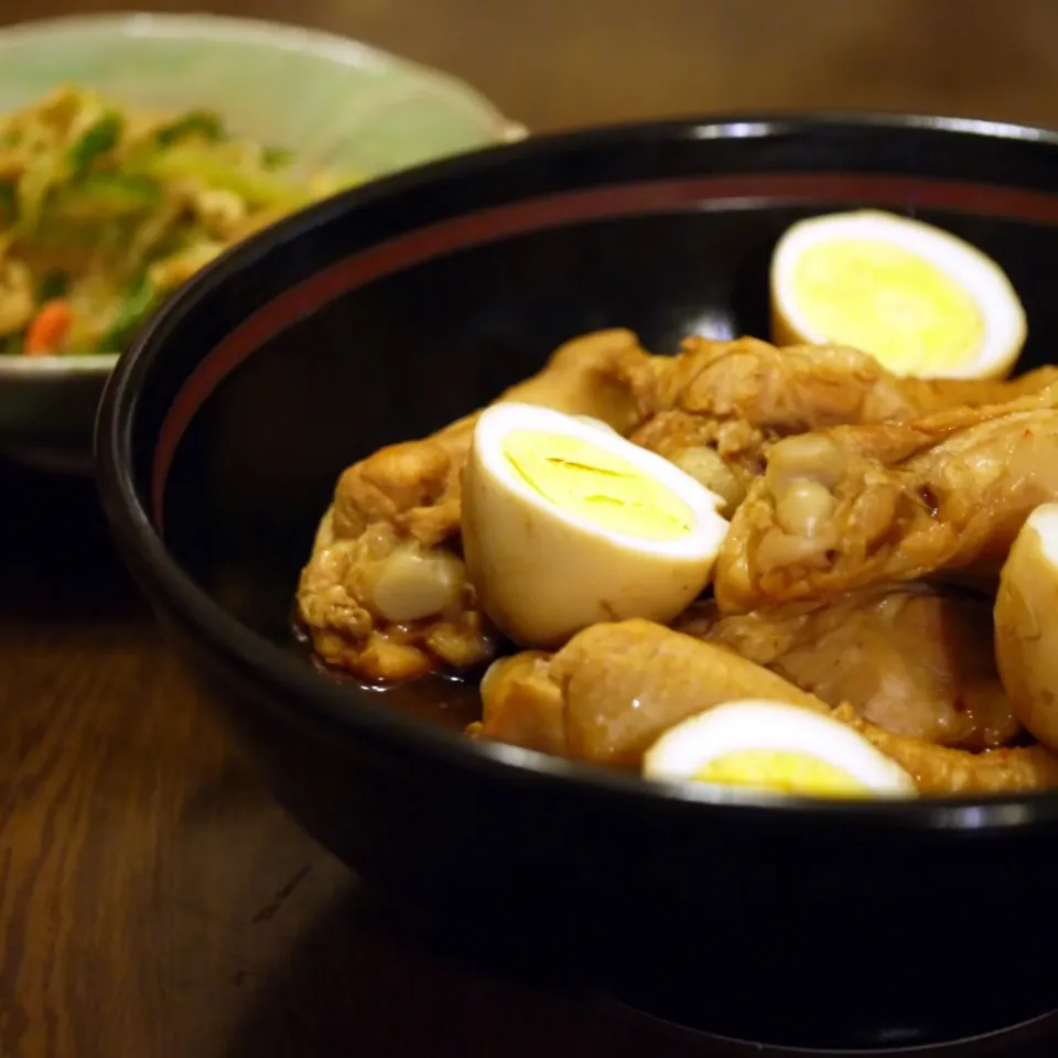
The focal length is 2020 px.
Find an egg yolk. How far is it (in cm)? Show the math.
Location: (596, 485)
Edges: (504, 441), (689, 529)
Apparent size = √((689 - 504)² + (529 - 441)²) = 205 px
True size ≈ 3.9 cm
Depth = focal length · true size / apparent size = 2020 · 3.9 / 205 = 38.4 cm
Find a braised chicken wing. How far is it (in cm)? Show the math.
Location: (883, 658)
Edges: (688, 612), (1002, 688)
Apparent size = √((1002 - 688)² + (688 - 612)²) = 323 px
True size ≈ 6.1 cm
Depth = focal length · true size / apparent size = 2020 · 6.1 / 323 = 38.1 cm
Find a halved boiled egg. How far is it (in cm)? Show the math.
Location: (775, 754)
Edges: (658, 741), (914, 780)
Apparent size = √((914 - 658)² + (780 - 741)²) = 259 px
True size ≈ 4.2 cm
Depth = focal length · true size / apparent size = 2020 · 4.2 / 259 = 32.8 cm
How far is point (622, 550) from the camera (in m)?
0.37
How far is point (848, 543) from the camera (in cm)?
36.6
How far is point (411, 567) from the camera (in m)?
0.40
